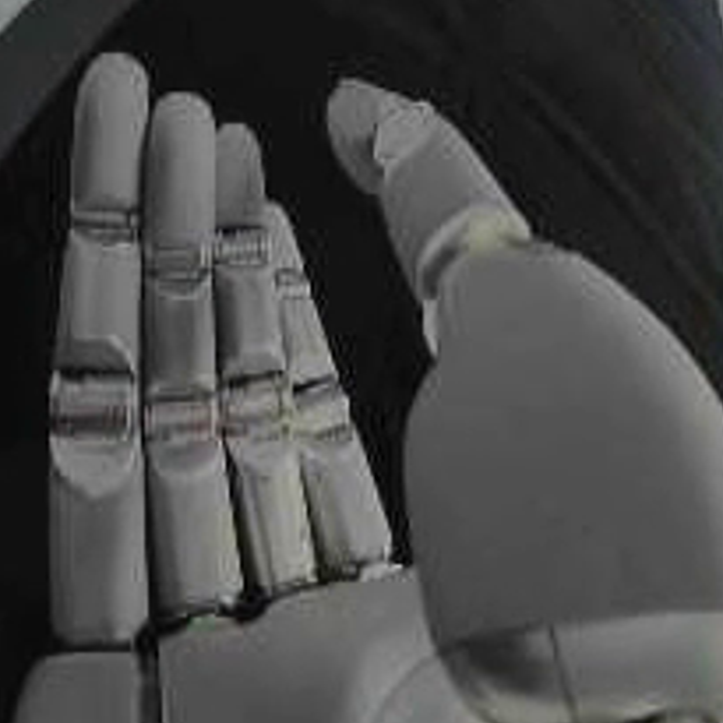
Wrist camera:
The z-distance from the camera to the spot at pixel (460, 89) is 851 millimetres.
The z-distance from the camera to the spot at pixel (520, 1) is 1002 millimetres.
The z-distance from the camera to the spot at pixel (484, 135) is 851 millimetres.
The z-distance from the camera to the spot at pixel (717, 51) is 1712 millimetres.
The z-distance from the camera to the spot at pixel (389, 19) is 814 millimetres.
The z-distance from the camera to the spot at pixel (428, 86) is 816 millimetres.
